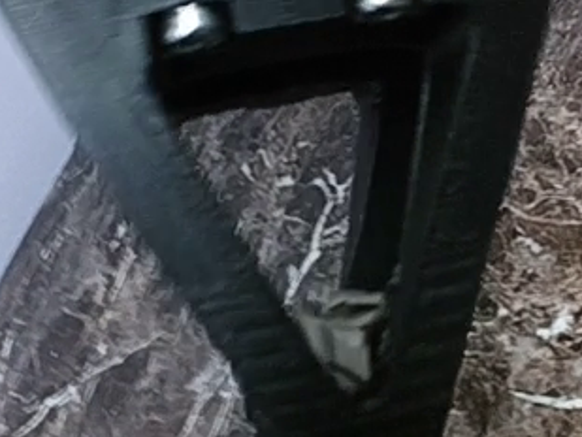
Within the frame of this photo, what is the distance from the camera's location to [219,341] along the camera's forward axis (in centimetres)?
7.4

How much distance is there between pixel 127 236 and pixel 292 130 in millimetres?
163

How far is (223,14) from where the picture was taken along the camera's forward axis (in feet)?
0.211

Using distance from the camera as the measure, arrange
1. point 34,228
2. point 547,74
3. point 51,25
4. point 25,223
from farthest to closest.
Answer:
point 25,223
point 34,228
point 547,74
point 51,25

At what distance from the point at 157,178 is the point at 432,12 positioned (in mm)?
35

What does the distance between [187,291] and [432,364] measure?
1.29 inches

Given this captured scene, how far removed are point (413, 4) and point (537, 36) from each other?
0.052 ft

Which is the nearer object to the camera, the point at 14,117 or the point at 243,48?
the point at 243,48

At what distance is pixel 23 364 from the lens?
1.674 feet

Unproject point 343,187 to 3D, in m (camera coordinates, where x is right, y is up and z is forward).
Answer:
(0.033, 0.019, 0.405)

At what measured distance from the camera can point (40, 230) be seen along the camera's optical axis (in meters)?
0.612

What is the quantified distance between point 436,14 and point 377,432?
0.052m

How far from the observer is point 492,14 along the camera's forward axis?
0.223 ft

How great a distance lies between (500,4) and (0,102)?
2.177ft

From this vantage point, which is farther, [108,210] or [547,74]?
[108,210]

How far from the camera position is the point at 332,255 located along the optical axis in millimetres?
381

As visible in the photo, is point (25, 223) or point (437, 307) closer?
point (437, 307)

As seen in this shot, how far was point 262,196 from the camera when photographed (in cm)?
44.5

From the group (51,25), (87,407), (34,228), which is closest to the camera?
(51,25)

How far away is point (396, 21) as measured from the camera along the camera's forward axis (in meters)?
0.069

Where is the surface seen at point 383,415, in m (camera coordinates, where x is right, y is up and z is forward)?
(0.012, -0.025, 0.081)

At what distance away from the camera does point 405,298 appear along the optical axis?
3.11 inches

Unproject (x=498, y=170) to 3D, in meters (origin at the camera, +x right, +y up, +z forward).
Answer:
(0.025, 0.006, 0.075)
